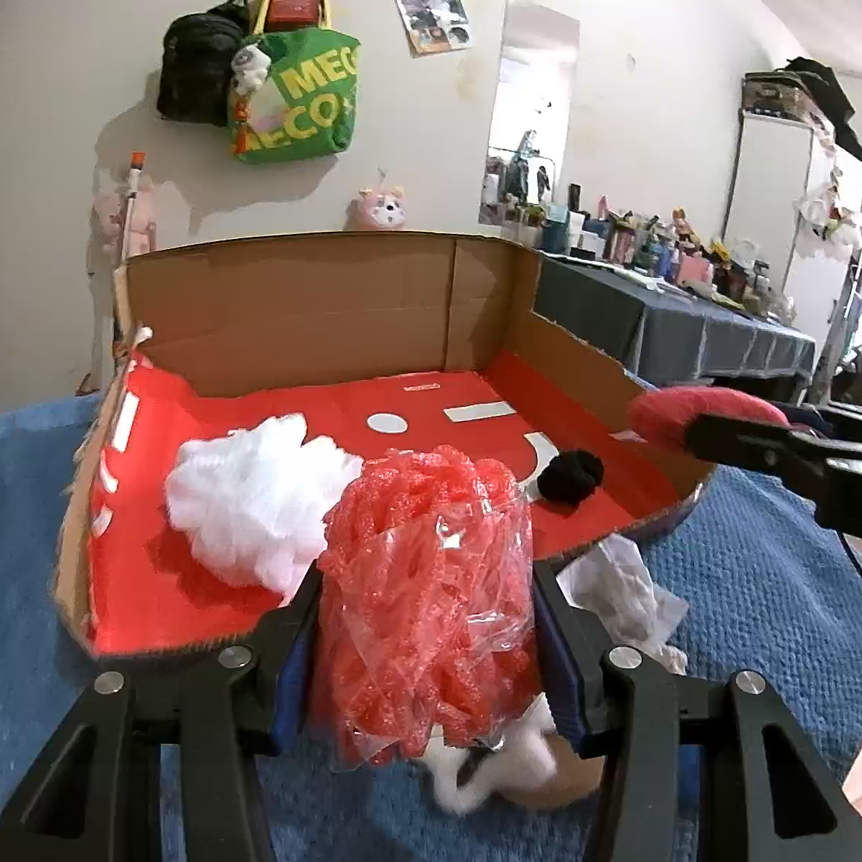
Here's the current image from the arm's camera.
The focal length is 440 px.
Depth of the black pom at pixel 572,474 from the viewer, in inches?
From the viewpoint of this photo, the black pom at pixel 572,474 is 10.6 inches away.
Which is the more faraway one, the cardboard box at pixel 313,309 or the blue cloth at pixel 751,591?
Comparing how far the cardboard box at pixel 313,309 and the blue cloth at pixel 751,591 are from the camera, the farther is the cardboard box.
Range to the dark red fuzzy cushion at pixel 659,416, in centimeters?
The estimated depth of the dark red fuzzy cushion at pixel 659,416 from the camera is 16.7 centimeters.
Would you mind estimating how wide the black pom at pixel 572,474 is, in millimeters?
The breadth of the black pom at pixel 572,474 is about 42 millimeters.
